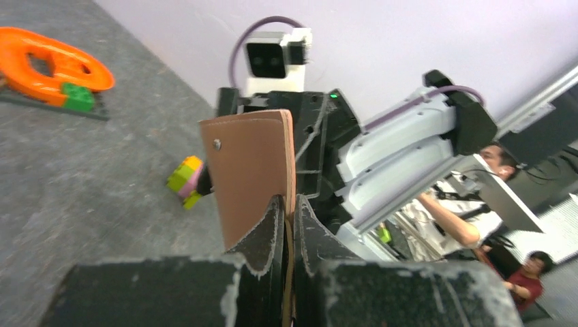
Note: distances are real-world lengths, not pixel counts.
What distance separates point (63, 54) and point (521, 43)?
893 millimetres

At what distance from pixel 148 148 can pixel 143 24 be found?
16.55 inches

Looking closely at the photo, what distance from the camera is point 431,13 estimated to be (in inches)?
25.66

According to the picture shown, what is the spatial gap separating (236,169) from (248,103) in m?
0.168

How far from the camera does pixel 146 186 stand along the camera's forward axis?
1.361 ft

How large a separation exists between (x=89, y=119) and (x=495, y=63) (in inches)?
32.62

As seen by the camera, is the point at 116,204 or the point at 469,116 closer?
the point at 116,204

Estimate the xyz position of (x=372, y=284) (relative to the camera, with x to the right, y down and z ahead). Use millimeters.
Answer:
(9, 13, 32)

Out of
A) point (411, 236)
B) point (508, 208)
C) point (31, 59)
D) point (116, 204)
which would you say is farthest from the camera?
point (411, 236)

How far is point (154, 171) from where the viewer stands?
44.6 centimetres

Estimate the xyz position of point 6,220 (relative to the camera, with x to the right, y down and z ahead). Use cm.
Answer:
(-26.3, 5.1, 26.8)

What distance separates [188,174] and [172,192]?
0.116ft

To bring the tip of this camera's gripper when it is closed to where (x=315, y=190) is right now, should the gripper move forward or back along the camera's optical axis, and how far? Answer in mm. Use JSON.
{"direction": "forward", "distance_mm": 137}

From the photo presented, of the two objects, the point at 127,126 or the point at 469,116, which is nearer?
the point at 469,116

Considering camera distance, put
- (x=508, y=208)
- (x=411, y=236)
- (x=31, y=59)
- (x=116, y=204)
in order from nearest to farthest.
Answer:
(x=116, y=204), (x=31, y=59), (x=508, y=208), (x=411, y=236)

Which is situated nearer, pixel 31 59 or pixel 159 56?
pixel 31 59

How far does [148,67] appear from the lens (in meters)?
0.646

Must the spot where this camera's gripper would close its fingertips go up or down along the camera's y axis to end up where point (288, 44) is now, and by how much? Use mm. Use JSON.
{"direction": "up", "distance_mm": 136}

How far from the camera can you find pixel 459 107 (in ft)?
1.282

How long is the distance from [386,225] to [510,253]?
2780mm

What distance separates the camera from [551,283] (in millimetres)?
3164

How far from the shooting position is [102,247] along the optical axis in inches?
12.34

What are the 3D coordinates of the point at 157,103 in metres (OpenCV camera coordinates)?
(-0.267, -0.119, 0.576)

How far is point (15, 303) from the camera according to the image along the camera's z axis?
236 mm

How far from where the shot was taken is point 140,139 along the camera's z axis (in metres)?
0.470

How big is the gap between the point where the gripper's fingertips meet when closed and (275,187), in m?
0.016

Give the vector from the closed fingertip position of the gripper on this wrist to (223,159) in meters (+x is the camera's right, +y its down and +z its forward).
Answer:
(-0.036, -0.021, 0.010)
